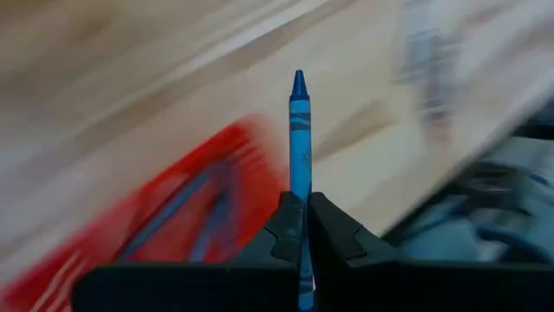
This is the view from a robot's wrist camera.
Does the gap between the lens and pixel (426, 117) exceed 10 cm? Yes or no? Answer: yes
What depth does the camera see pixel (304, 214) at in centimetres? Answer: 9
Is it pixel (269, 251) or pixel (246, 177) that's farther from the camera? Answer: pixel (246, 177)
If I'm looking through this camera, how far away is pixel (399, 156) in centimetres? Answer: 29
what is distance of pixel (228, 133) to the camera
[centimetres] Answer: 22
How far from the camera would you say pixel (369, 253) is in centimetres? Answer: 6
